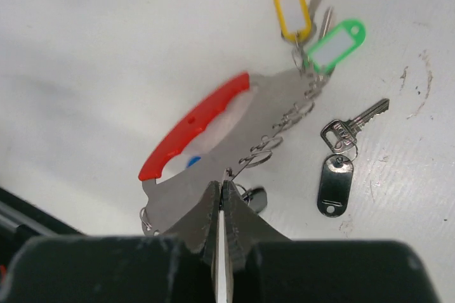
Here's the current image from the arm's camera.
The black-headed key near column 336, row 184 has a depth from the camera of 20.7 centimeters.
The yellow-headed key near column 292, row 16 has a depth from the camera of 21.0 centimeters.
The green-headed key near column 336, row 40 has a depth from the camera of 20.2 centimeters.
